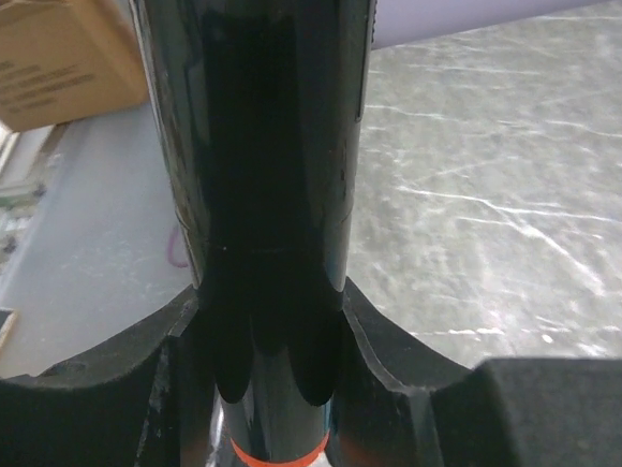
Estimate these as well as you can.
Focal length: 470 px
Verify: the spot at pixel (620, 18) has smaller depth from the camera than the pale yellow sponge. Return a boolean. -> No pale yellow sponge in view, so I can't say.
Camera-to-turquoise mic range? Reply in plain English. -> I don't see any turquoise mic in this image.
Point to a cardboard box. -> (15, 50)
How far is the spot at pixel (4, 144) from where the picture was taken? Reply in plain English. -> About 1019 mm.
